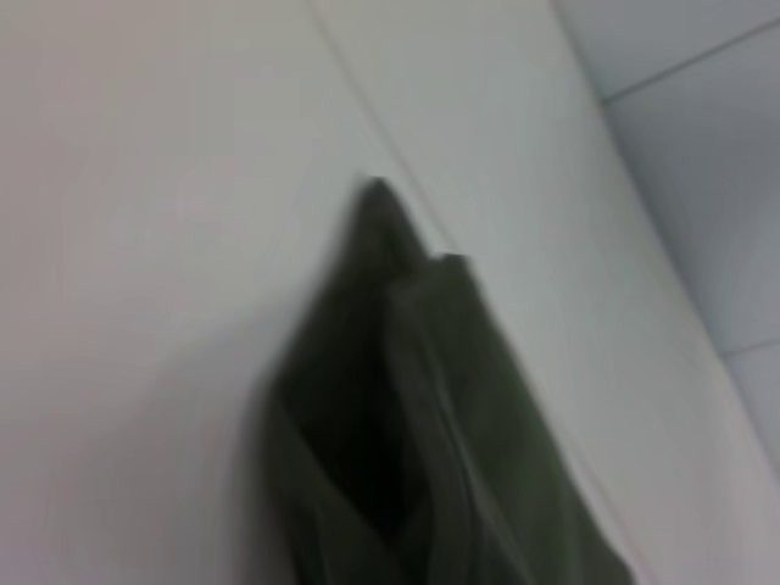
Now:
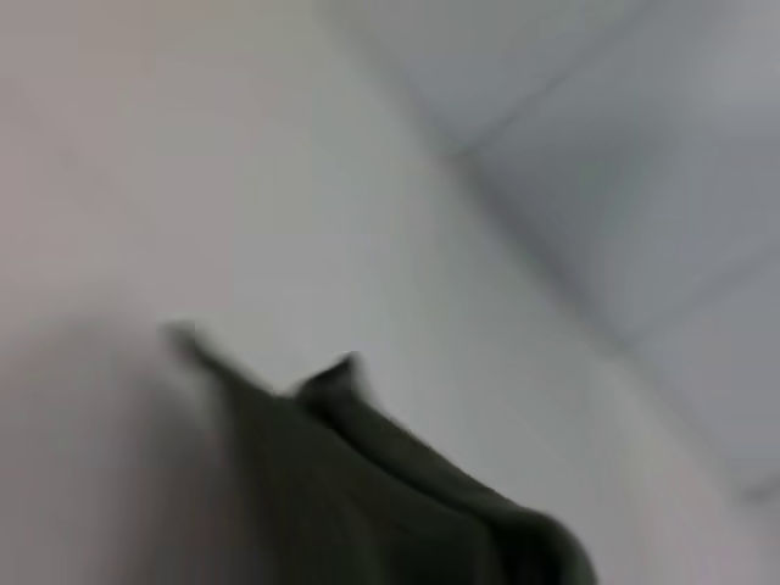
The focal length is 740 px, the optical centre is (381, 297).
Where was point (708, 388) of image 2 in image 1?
[772, 411]
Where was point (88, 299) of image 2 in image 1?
[232, 49]
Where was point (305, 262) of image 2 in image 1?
[441, 121]
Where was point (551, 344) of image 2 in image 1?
[639, 310]
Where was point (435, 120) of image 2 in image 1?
[585, 45]
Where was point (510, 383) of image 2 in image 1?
[597, 329]
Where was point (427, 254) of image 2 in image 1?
[550, 170]
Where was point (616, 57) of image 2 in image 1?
out of view
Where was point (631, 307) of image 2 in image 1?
[723, 305]
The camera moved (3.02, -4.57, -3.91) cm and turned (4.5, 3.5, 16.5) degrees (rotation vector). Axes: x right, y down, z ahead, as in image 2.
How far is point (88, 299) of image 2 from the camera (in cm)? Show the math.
Match in image 1: (232, 49)
Lens distortion: small
Without the rotation = (232, 49) rotated by (-4.5, -3.5, -16.5) degrees = (132, 166)
Shift in y = 166 - 299 = -133 px
Pixels from centre = 166 - 297 = -131 px
Depth = (focal length · move down - pixels from centre · move ahead) / shift = (740 · (-4.57) - (-131) · (-3.91)) / (-133) = (-3381.8 - 512.21) / (-133) = -3894.01 / (-133) = 29.3 cm
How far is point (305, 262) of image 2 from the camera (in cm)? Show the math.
Match in image 1: (441, 121)
Lens distortion: small
Without the rotation = (441, 121) rotated by (-4.5, -3.5, -16.5) degrees = (352, 178)
Shift in y = 178 - 262 = -84 px
Pixels from centre = 178 - 297 = -119 px
Depth = (focal length · move down - pixels from centre · move ahead) / shift = (740 · (-4.57) - (-119) · (-3.91)) / (-84) = (-3381.8 - 465.29) / (-84) = -3847.09 / (-84) = 45.8 cm
